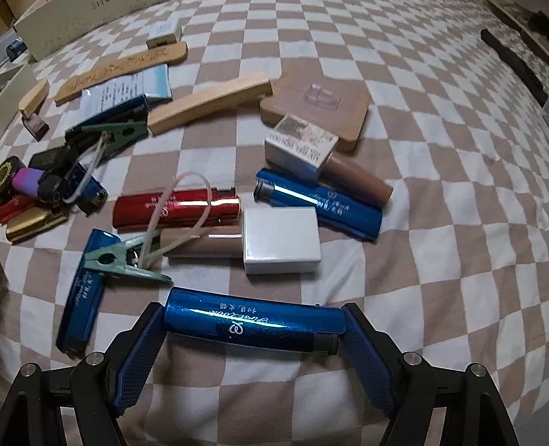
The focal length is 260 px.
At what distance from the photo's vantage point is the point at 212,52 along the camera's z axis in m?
0.220

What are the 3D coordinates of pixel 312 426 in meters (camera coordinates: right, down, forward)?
(0.022, 0.102, 0.100)

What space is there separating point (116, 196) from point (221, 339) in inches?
4.83

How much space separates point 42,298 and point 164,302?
0.322 feet

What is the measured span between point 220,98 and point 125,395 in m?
0.183

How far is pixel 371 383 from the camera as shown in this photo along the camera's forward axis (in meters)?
0.074

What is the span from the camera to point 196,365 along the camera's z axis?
112 mm

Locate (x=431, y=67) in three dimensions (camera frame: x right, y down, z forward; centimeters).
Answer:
(20.7, -20.3, 24.4)

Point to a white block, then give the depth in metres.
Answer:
(281, 241), 0.128 metres

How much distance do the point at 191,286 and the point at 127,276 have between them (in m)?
0.037

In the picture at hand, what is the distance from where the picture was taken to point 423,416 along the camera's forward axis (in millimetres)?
46

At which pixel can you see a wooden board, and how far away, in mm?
[316,105], 173 mm

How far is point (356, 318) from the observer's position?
3.94 inches

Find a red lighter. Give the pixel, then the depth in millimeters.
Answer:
(176,212), 141 millimeters

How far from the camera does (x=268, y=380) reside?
11.0 cm

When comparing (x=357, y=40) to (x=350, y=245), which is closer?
(x=350, y=245)

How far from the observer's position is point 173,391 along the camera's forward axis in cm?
10.4

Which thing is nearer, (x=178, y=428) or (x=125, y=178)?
(x=178, y=428)

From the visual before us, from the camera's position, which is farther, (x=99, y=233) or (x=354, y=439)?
(x=99, y=233)

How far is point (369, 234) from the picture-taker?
14.4cm

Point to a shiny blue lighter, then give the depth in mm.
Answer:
(251, 323), 100 mm

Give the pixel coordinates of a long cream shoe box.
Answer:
(93, 5)
